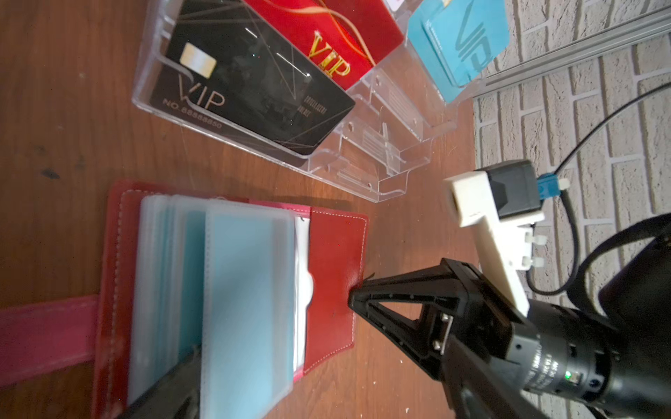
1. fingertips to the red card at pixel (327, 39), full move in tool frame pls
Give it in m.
right: 0.001 meters; up: 0.110 meters; forward: 0.081 meters
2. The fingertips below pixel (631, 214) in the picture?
yes
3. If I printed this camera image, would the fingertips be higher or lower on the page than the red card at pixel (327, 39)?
lower
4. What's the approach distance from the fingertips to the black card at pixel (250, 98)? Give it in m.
about 0.063 meters
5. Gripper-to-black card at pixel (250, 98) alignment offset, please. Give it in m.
left: 0.036 meters; up: 0.085 meters
